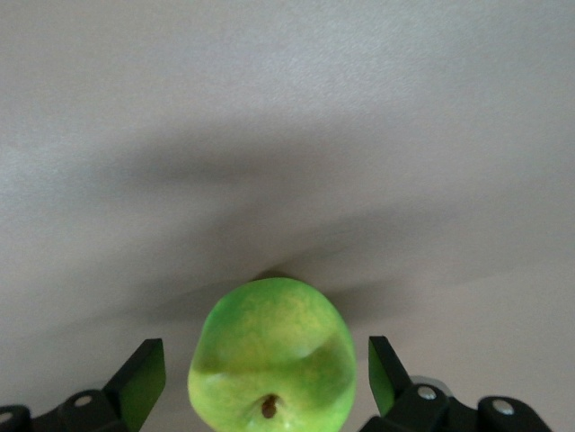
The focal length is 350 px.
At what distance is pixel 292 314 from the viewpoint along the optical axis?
16.0 centimetres

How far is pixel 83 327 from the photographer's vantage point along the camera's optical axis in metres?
0.21

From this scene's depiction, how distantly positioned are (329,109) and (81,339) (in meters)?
0.20

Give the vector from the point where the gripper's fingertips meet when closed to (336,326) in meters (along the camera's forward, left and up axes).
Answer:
(0.005, -0.034, 0.007)

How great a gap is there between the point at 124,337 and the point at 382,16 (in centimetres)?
22.7

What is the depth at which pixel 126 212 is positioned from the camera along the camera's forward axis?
0.19 metres

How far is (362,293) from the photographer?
0.21 meters

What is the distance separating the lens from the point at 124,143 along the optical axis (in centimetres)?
17.8

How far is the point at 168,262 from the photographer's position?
19.8cm

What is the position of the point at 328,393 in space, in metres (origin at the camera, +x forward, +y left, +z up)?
(0.149, -0.017, -0.076)

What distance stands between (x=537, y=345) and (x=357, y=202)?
15.3 cm

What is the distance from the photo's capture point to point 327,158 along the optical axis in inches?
7.16

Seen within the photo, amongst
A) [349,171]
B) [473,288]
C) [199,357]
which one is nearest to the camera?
[199,357]

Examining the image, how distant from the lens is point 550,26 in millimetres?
164

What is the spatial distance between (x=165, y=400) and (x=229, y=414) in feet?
0.33

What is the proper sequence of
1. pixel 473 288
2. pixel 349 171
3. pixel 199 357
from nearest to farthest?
pixel 199 357 → pixel 349 171 → pixel 473 288

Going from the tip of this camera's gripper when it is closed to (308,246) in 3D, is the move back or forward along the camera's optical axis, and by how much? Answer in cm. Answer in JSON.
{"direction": "forward", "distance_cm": 3.3}

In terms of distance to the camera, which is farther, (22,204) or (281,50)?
(22,204)

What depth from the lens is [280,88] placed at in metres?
0.17

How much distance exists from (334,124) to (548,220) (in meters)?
0.13

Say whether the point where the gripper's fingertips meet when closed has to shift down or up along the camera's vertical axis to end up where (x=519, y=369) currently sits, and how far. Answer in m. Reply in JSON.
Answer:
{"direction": "down", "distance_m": 0.039}

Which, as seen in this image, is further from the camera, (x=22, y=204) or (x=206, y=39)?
(x=22, y=204)

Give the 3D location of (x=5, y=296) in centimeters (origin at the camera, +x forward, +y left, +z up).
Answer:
(20.2, 16.7, -4.6)

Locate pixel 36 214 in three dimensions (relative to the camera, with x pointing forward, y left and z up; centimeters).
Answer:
(18.8, 13.8, 0.2)

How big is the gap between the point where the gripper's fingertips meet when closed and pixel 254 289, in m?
0.03

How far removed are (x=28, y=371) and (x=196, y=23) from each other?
230 mm

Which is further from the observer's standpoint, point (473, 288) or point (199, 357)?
point (473, 288)
